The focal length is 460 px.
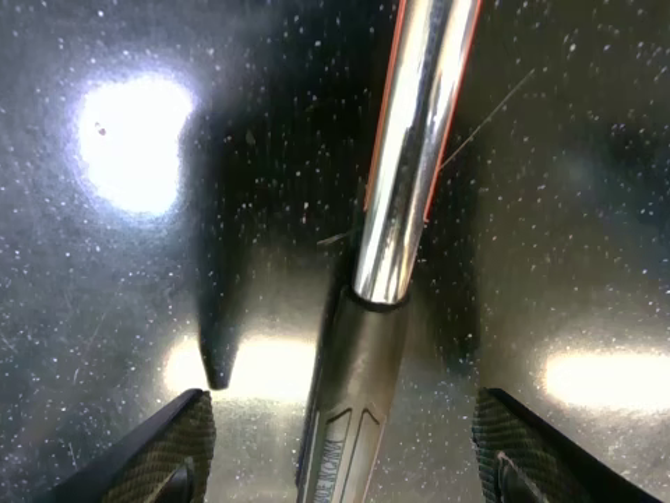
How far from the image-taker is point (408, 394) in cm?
10.4

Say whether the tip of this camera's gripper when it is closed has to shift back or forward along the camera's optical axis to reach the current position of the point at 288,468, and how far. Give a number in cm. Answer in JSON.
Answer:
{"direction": "forward", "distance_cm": 1.7}

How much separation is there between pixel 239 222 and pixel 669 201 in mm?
78

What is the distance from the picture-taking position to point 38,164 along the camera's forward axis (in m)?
0.077

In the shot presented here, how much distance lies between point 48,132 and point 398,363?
0.241ft

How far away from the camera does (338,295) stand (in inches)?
3.56

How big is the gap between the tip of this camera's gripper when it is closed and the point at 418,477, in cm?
3.9

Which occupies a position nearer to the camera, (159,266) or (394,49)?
(394,49)

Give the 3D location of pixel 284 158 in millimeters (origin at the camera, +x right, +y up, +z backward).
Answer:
(-9, 16, -77)

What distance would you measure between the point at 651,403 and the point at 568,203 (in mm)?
61

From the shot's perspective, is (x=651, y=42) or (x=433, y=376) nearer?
(x=651, y=42)

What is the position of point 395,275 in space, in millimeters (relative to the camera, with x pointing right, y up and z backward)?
(11, -4, -80)

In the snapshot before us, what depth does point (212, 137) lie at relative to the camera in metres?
0.075

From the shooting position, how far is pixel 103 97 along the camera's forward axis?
72 mm

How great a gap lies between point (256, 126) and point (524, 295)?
0.061m

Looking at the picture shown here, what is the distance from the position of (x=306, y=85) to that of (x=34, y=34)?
0.040 m

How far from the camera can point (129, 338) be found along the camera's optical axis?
0.096m

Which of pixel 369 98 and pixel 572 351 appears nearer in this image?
pixel 369 98

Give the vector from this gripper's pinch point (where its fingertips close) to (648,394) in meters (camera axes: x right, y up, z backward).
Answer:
(0.071, -0.002, -0.006)

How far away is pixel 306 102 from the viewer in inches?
2.86

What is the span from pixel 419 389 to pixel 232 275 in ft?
0.162

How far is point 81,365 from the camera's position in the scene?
0.325 ft

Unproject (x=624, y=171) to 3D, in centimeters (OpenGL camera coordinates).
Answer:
(5.0, 1.4, -7.8)

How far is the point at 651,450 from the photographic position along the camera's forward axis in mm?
115

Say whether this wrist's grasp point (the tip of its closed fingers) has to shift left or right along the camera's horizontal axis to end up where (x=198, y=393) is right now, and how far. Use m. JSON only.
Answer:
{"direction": "left", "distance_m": 0.028}
